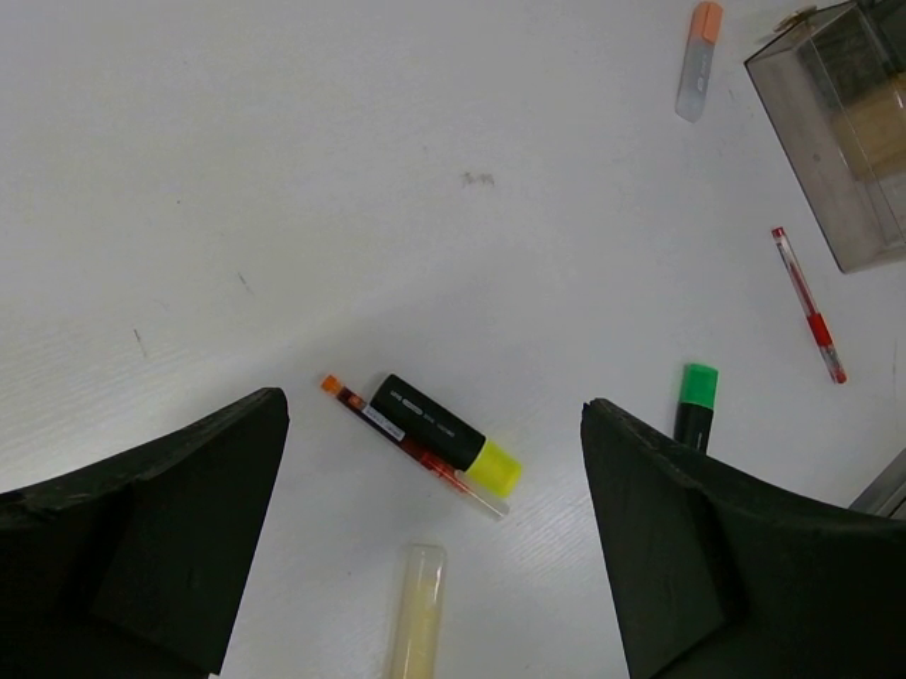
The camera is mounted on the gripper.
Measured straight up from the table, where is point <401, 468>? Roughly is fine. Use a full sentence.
Measured up from the table, point <401, 468> is at 0.00 m.
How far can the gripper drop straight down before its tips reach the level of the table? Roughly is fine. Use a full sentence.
The tool tip's height over the table is 0.20 m.
